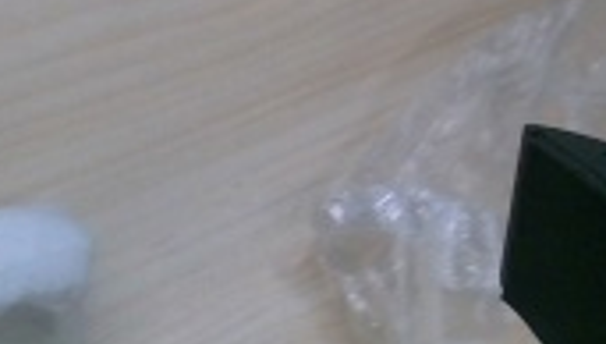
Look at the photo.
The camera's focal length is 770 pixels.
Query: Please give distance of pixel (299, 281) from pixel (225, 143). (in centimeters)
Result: 4.5 centimeters
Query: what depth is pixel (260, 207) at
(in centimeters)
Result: 21.4 centimeters
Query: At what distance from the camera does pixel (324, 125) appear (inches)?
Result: 9.3 inches
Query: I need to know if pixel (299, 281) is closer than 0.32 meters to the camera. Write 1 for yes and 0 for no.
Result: 1
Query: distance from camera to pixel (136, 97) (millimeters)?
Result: 219 millimeters
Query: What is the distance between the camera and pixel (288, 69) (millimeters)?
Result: 244 millimeters
